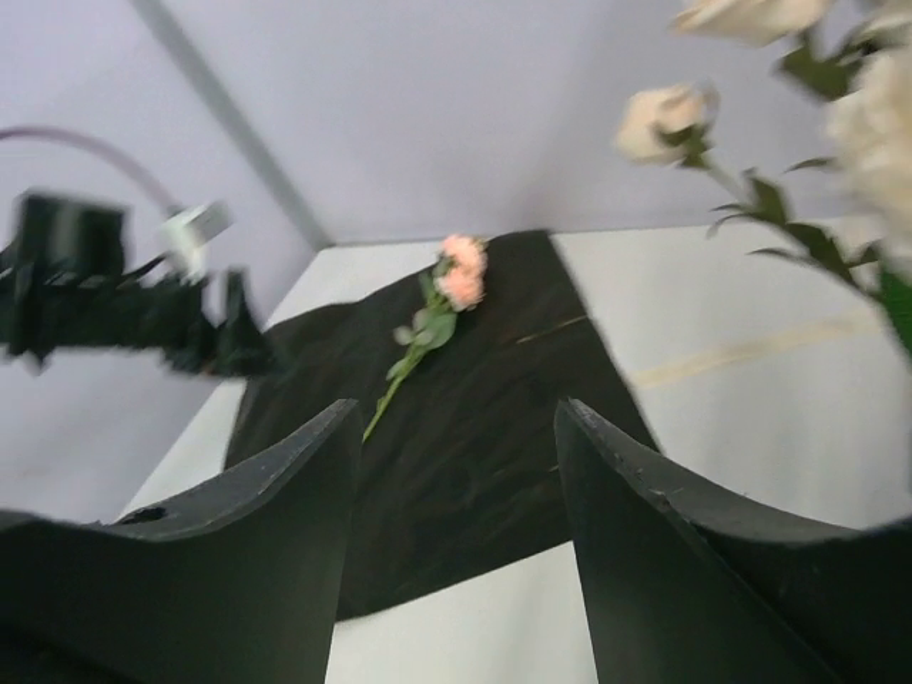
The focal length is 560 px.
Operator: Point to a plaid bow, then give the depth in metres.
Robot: Can't see any plaid bow.
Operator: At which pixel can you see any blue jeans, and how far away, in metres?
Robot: Blue jeans not found.
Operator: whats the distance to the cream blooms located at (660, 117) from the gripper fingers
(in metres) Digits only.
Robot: 0.210
